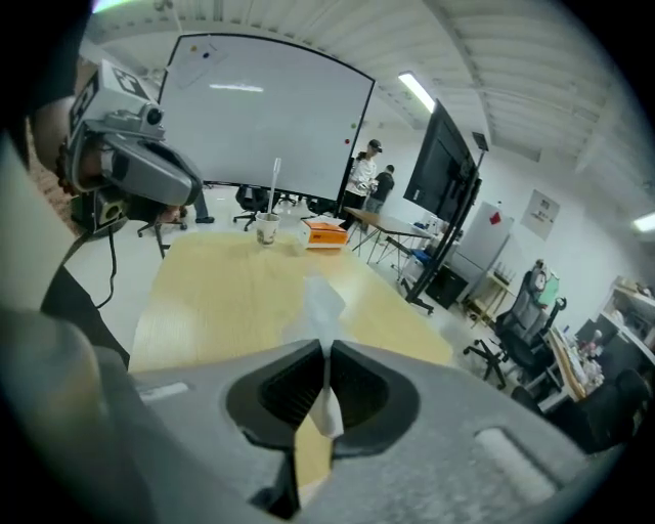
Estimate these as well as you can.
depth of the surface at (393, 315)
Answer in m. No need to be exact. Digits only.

0.4

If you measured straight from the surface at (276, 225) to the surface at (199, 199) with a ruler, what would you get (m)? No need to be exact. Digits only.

2.3

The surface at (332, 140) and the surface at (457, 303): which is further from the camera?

surface at (457, 303)

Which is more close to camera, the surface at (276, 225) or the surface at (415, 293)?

surface at (276, 225)

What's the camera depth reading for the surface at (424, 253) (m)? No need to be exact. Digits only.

1.3

